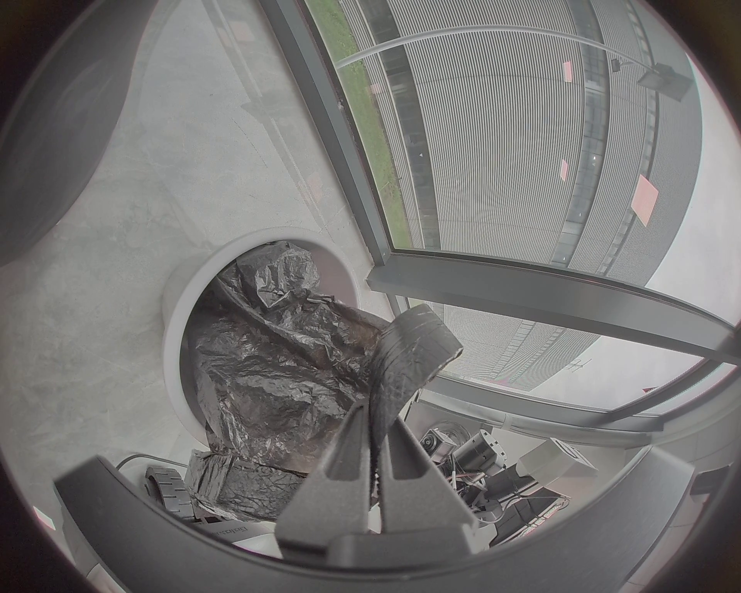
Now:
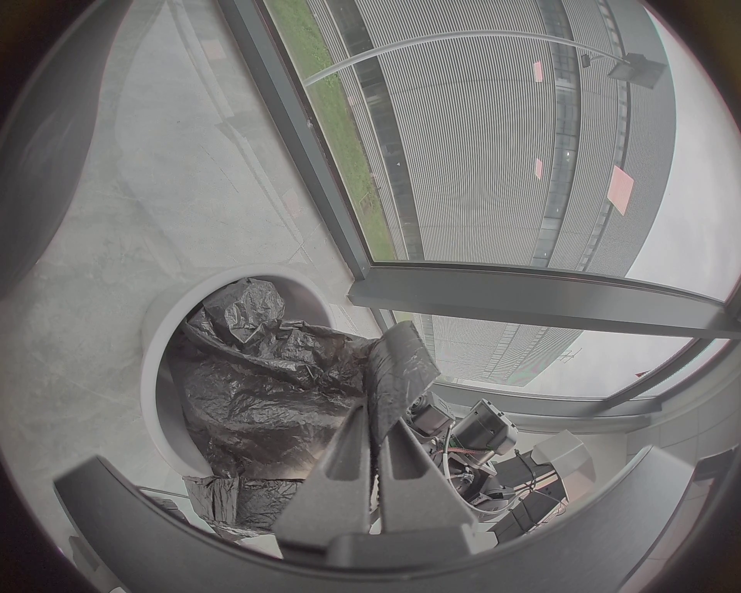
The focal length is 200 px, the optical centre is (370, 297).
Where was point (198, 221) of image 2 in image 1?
[228, 192]
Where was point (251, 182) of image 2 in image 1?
[280, 160]
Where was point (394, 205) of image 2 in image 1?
[418, 194]
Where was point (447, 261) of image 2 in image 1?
[465, 254]
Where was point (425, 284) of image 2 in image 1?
[443, 275]
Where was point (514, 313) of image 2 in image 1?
[528, 311]
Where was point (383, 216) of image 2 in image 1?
[406, 204]
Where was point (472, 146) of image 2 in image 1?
[499, 141]
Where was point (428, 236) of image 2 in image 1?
[446, 230]
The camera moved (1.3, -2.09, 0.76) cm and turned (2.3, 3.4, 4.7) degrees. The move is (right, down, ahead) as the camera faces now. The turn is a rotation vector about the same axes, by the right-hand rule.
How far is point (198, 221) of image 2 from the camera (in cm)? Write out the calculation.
In image 1: (228, 192)
Lens distortion: too large to triangulate
Depth by eye ≈ 26.7 cm
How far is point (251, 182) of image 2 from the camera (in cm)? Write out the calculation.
In image 1: (280, 160)
Lens distortion: too large to triangulate
Depth by eye ≈ 34.6 cm
